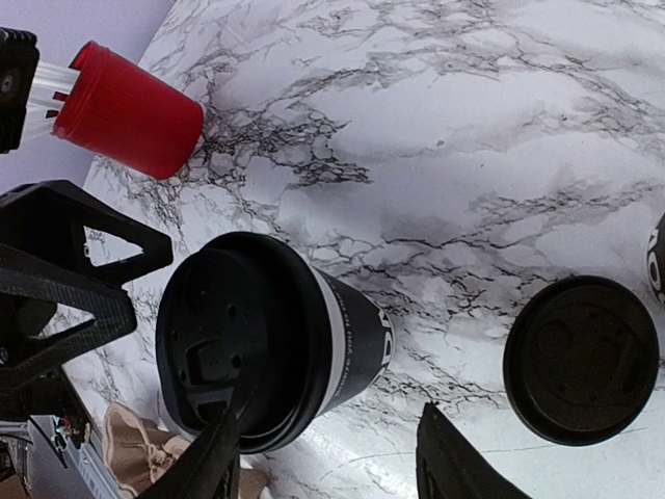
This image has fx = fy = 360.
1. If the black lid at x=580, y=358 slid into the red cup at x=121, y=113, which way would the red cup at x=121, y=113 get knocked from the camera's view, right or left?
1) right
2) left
2
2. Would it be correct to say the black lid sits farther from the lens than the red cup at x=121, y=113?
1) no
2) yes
1
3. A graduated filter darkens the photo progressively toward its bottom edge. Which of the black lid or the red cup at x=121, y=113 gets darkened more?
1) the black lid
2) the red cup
1
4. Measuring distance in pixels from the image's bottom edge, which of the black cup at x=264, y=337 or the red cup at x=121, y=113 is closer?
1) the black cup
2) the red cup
1
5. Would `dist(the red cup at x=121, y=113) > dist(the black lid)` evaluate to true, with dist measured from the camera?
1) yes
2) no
1
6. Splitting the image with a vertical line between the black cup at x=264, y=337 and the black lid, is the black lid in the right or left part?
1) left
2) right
2
